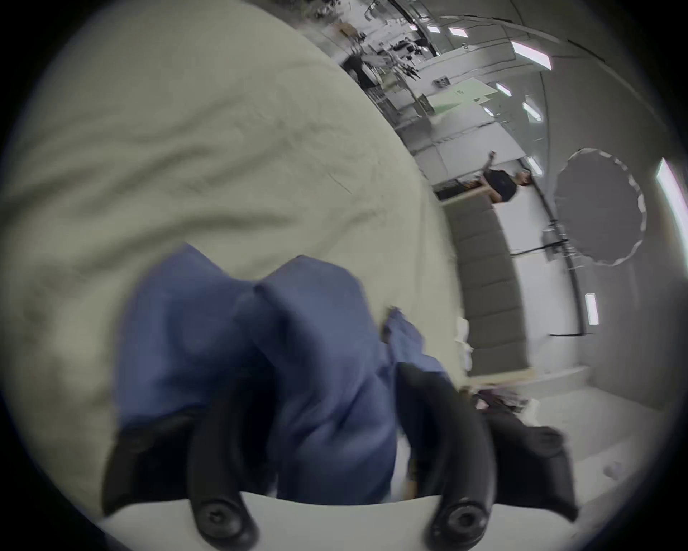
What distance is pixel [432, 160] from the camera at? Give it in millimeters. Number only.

2731

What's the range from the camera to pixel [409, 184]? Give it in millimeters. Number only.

628

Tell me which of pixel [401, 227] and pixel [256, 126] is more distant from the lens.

pixel [401, 227]

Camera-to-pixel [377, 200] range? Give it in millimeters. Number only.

356

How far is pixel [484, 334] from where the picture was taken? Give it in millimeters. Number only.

863

